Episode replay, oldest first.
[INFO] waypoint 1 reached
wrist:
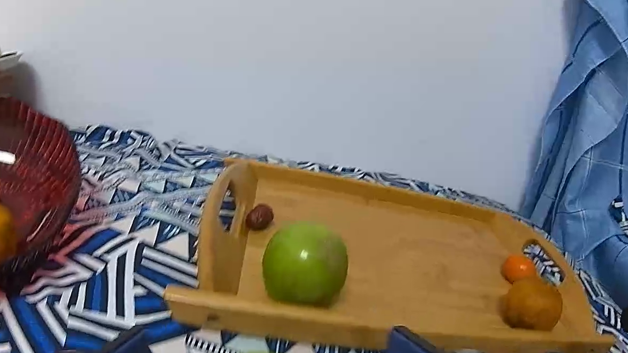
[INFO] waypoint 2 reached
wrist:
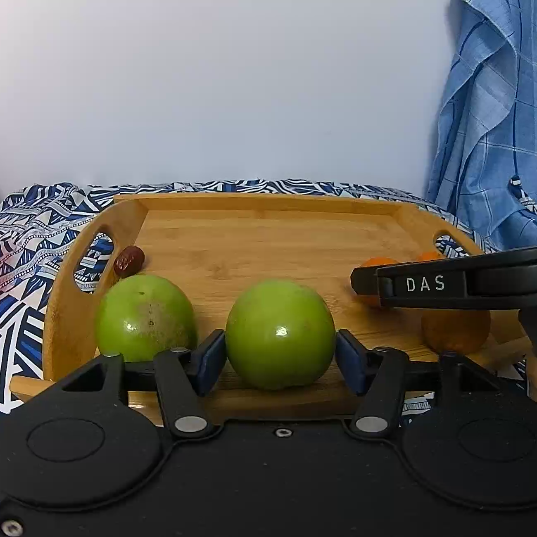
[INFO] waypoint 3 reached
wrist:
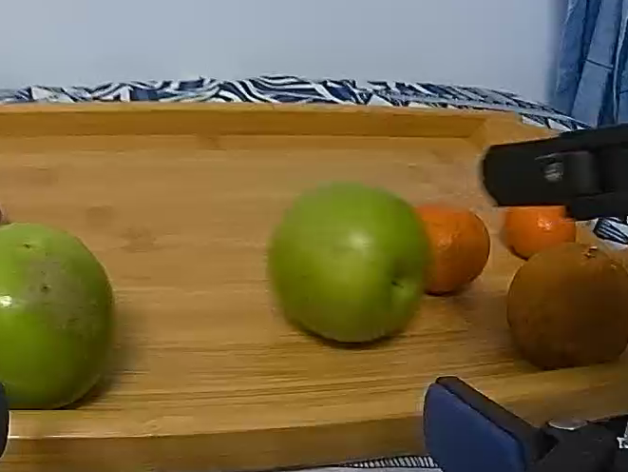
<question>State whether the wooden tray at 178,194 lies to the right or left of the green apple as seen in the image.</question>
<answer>left</answer>
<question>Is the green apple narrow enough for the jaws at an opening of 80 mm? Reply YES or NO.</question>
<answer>YES</answer>
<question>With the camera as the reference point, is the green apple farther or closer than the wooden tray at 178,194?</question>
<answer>closer</answer>
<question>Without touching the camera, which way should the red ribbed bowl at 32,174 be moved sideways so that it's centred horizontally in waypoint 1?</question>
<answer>right</answer>
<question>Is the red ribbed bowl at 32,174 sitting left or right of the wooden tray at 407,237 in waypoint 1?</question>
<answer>left</answer>
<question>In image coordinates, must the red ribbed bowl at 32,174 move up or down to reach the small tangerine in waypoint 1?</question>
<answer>down</answer>
